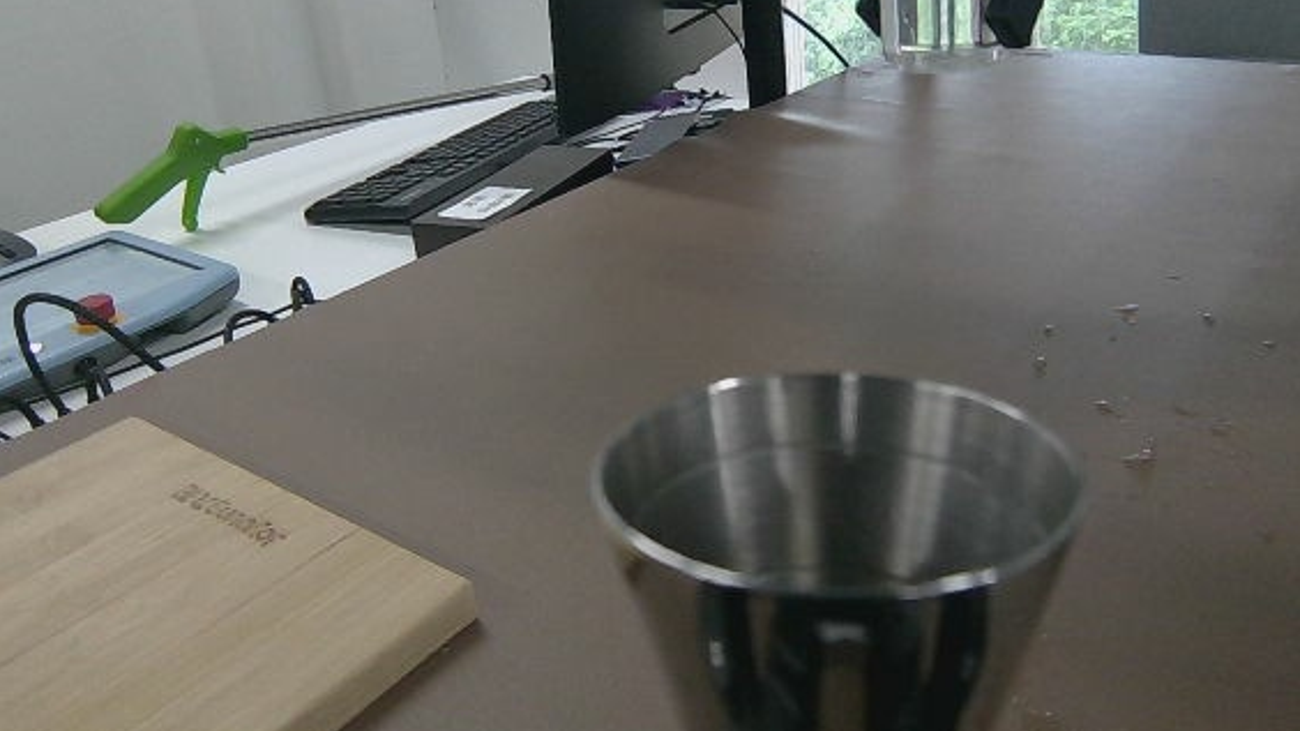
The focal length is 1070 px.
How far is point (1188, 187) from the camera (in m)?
0.78
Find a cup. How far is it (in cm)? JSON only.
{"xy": [853, 656], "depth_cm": 16.8}
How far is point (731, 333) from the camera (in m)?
0.60
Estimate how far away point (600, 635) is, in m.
0.38
